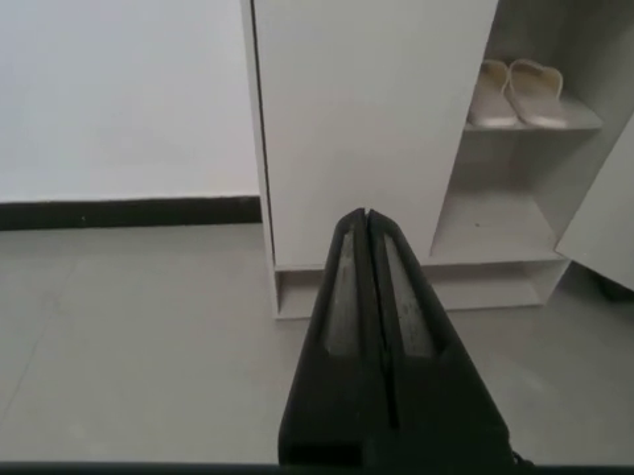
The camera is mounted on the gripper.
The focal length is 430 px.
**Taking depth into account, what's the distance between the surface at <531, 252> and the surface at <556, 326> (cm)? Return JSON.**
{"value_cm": 17.8}

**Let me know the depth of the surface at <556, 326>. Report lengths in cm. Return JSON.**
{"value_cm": 78.0}

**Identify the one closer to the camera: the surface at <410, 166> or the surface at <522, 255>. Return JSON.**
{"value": "surface at <410, 166>"}

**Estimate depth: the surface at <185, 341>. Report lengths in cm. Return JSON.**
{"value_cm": 74.5}

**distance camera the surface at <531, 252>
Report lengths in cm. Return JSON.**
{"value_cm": 71.1}

